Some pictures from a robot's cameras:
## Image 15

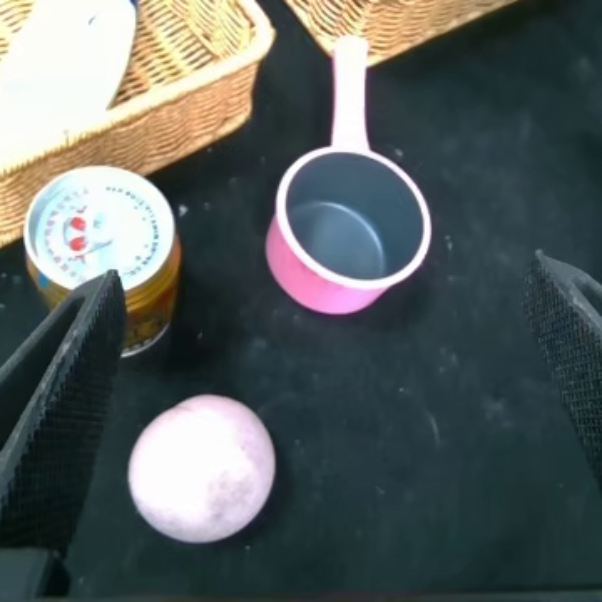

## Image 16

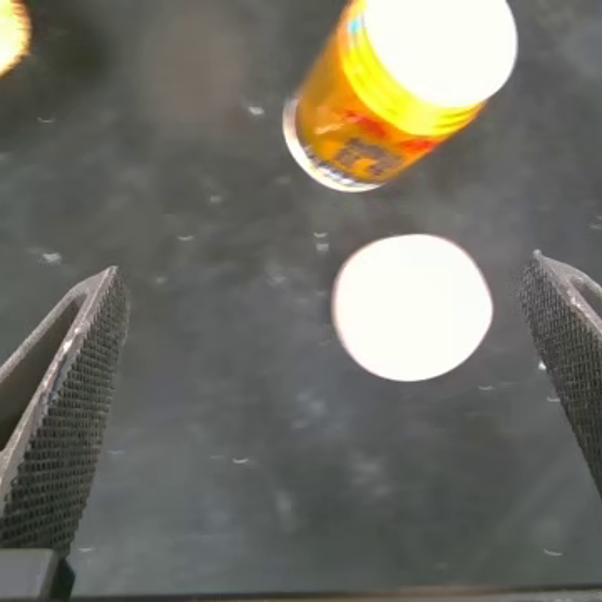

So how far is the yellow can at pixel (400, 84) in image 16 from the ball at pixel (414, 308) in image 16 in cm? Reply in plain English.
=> The straight-line distance between the yellow can at pixel (400, 84) in image 16 and the ball at pixel (414, 308) in image 16 is 9.5 centimetres.
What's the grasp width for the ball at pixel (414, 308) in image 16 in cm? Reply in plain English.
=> The real width of the ball at pixel (414, 308) in image 16 is roughly 7.4 centimetres.
